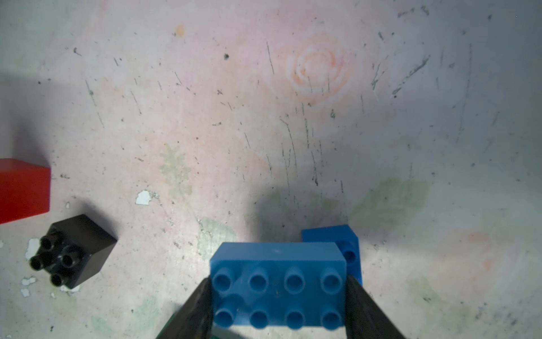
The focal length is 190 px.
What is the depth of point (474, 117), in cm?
11.4
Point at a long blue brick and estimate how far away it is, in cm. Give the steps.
Location: (277, 284)
Endpoints: (212, 285), (344, 286)
Size in pixels = sqrt((344 - 212)^2 + (286 - 285)^2) = 132 px
True size: about 5.4 cm
Distance from the camera = focal length * true size / size in pixels = 190 * 5.4 / 132 = 7.8 cm
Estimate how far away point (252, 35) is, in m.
0.120
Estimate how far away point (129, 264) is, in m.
0.145
